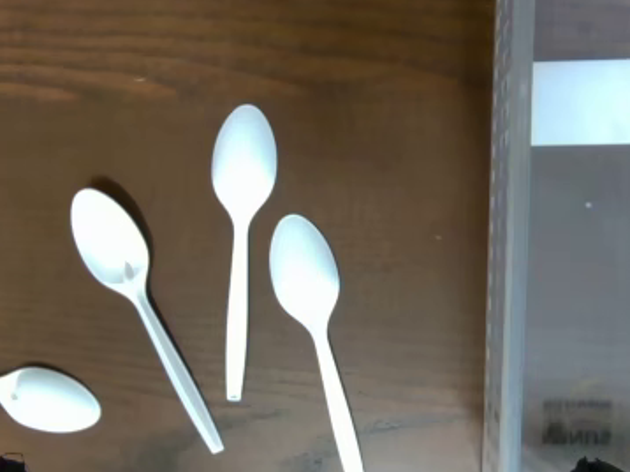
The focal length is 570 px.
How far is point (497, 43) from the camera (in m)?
0.307
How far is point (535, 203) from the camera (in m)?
0.310
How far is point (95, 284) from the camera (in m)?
0.338
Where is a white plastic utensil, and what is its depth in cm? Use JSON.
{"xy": [109, 242], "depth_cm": 32.5}
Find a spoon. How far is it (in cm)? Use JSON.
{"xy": [301, 261], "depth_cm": 32.3}
